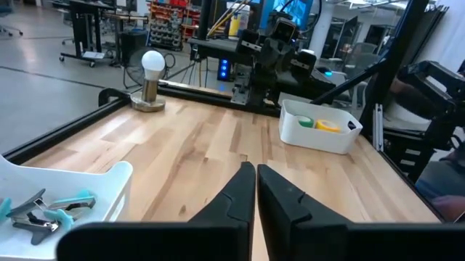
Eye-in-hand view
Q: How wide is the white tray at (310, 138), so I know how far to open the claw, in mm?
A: 206 mm
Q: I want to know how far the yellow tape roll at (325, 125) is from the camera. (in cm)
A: 66.9 cm
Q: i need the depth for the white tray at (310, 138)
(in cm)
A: 61.9 cm
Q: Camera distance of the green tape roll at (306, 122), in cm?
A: 65.5 cm
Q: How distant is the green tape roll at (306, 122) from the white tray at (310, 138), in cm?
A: 5.6 cm
